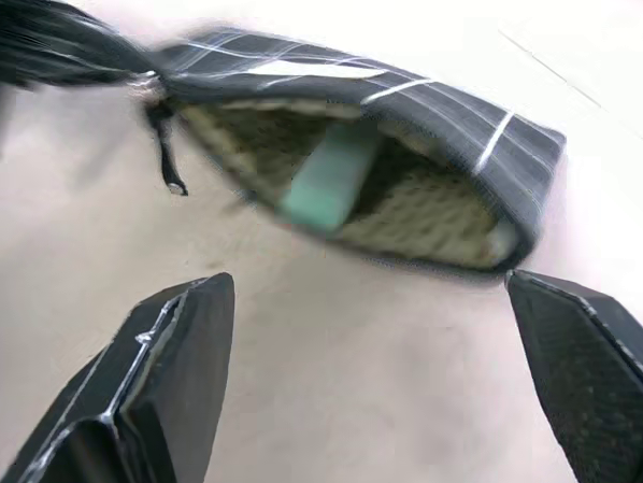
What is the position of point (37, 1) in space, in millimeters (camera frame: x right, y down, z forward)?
(-118, -100, 174)

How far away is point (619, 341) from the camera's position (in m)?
0.064

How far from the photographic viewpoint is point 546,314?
8.2 cm

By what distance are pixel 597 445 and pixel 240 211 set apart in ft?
0.608

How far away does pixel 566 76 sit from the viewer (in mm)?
218

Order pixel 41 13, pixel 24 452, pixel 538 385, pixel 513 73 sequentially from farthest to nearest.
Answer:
1. pixel 513 73
2. pixel 41 13
3. pixel 538 385
4. pixel 24 452

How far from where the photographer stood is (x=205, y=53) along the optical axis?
0.178m

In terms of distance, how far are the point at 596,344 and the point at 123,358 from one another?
7.3 centimetres

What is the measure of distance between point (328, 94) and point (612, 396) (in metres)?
0.119

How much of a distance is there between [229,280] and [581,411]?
0.076 metres

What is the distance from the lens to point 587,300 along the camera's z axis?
0.073 m

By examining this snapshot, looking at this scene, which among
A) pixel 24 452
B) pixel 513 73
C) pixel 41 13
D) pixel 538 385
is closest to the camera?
pixel 24 452

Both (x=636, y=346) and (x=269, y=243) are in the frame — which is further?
(x=269, y=243)

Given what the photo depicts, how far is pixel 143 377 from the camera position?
0.194 ft

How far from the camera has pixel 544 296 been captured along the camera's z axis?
8.3cm

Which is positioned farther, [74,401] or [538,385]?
[538,385]

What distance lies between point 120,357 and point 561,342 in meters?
0.075

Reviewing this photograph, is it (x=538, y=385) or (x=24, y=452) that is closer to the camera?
(x=24, y=452)

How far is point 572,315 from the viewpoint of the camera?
2.89 inches

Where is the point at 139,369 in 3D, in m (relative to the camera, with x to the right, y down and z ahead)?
(-0.026, 0.018, 0.060)

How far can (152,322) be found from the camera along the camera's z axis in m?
0.069

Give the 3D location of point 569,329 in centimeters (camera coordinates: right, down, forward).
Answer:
(4.4, 1.6, 7.4)
